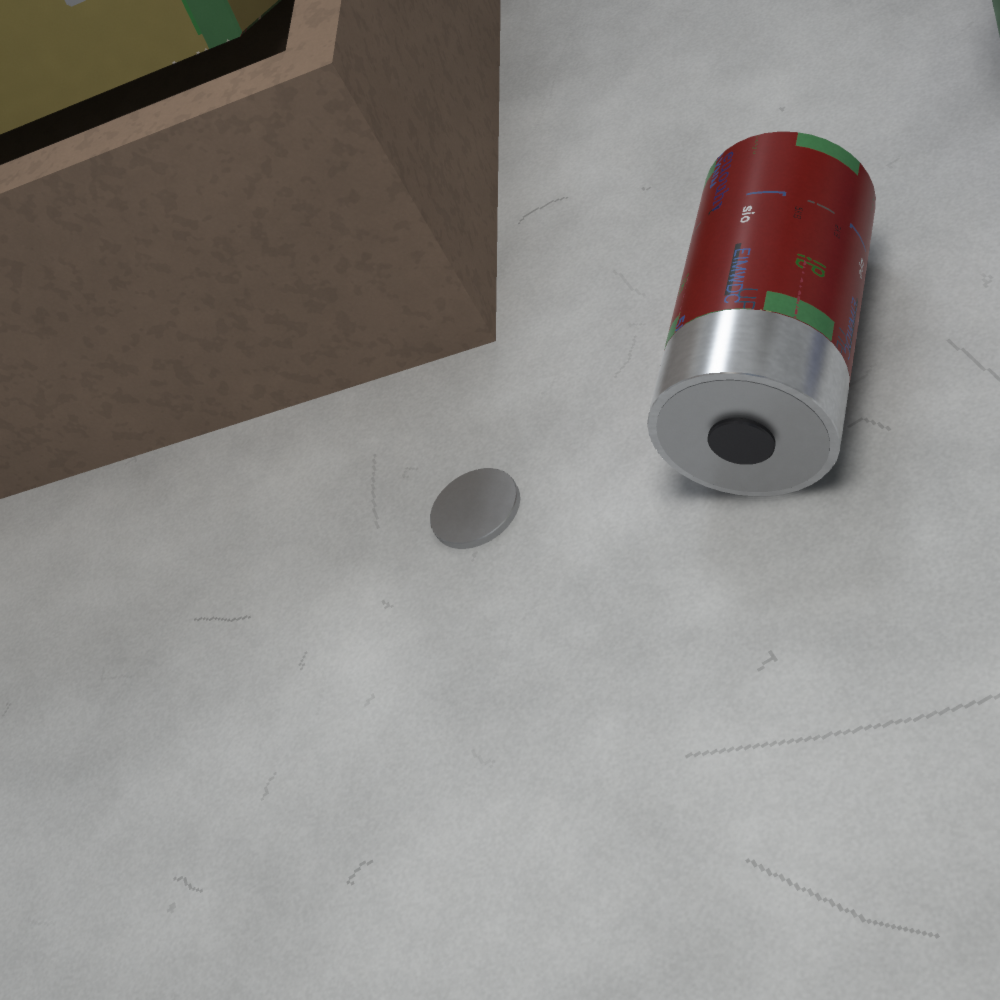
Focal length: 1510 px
[request] What is the true 3D distance from the battery at (766, 318) to the coin at (475, 508) (millimeters)? No need to be exact.
[reply] I get 73 millimeters.
[request] Which one's further back, the battery at (766, 318) or the coin at (475, 508)?
[reply] The coin is more distant.
[request] what's the gap in depth from the spot at pixel (666, 309) to the spot at pixel (757, 19)
Answer in millimeters. No need to be exact.
[reply] It's 52 millimeters deeper.
[request] Please report the distance between the lens and the spot at pixel (726, 453). Answer in millimeters. No need to be exact.
[reply] Its depth is about 261 millimeters.
[request] Distance from the spot at pixel (265, 60) to the spot at pixel (52, 363) (millimeters)? No need to be exact.
[reply] I'd say 89 millimeters.
[request] How far into the scene is the spot at pixel (265, 60), counting from the camera (millimeters)? No need to be exact.
[reply] 290 millimeters from the camera.
[request] Work out whether the spot at pixel (707, 328) or the spot at pixel (52, 363) is the more distant one.
[reply] That's the spot at pixel (52, 363).
